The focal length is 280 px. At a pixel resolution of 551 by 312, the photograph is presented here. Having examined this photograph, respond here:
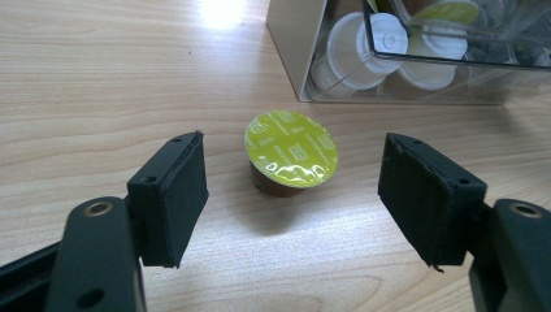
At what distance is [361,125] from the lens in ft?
0.78

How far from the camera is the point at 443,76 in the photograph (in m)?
0.22

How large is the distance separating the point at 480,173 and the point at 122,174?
0.893 feet

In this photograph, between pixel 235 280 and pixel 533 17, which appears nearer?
pixel 235 280

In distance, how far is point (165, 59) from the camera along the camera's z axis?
0.750ft

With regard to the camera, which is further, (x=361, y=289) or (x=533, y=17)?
(x=533, y=17)

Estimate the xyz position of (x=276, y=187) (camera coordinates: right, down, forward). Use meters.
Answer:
(0.001, 0.018, 0.161)

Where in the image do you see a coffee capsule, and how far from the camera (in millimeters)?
[290,155], 150 millimeters

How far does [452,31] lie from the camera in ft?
0.71

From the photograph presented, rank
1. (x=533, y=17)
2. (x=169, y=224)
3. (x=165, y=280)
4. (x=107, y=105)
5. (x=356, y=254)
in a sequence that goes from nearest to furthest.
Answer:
1. (x=169, y=224)
2. (x=165, y=280)
3. (x=356, y=254)
4. (x=107, y=105)
5. (x=533, y=17)

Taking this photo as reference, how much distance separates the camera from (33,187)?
0.14 meters

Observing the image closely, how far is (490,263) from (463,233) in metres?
0.01

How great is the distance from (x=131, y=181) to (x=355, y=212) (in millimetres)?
146

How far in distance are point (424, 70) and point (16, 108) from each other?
0.27 m

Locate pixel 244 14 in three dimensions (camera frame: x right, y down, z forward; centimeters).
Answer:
(-3.2, -15.2, 30.4)

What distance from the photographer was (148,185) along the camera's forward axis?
0.226 feet

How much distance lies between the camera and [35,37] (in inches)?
8.23

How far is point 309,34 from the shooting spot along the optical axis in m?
0.21
